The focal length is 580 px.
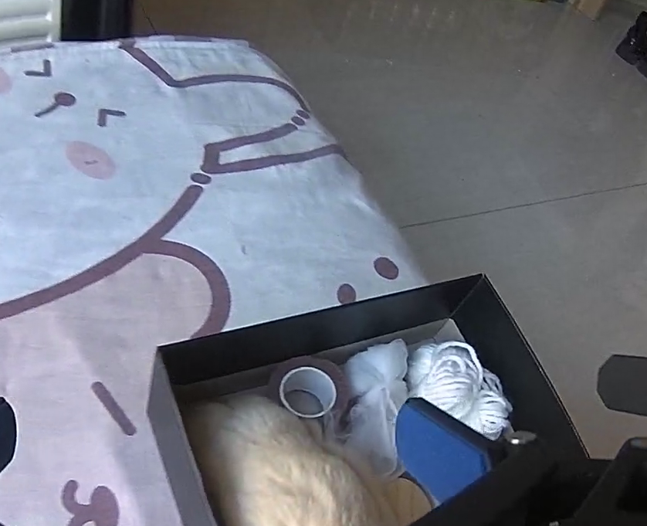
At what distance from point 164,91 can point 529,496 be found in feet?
1.519

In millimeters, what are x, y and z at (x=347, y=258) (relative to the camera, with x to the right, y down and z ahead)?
(17, -3, 410)

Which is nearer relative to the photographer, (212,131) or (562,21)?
(212,131)

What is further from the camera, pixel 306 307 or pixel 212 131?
pixel 212 131

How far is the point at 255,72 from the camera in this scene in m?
0.527

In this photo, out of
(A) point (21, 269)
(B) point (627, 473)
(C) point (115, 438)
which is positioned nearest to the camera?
(B) point (627, 473)

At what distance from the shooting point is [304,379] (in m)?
0.305

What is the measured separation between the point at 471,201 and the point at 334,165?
1.269ft

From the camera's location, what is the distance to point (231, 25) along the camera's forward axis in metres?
0.951

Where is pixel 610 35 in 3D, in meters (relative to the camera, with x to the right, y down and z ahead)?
(0.998, -0.741, 1.653)

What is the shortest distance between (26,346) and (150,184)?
0.509 feet

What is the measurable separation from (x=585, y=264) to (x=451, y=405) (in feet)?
1.975

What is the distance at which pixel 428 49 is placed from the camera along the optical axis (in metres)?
1.096

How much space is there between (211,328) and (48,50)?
0.310 meters

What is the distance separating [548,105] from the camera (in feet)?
3.647

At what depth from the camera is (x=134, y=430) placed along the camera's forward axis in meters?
0.282

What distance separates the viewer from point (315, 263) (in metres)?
0.397

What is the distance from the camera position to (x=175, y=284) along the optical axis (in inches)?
13.76

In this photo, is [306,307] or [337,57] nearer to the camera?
[306,307]

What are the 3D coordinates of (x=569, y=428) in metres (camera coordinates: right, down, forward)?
(0.140, 0.089, 0.290)

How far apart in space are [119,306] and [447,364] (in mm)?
195

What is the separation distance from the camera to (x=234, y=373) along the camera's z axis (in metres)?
0.293

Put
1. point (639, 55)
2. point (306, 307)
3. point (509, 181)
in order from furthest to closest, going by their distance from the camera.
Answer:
point (639, 55)
point (509, 181)
point (306, 307)
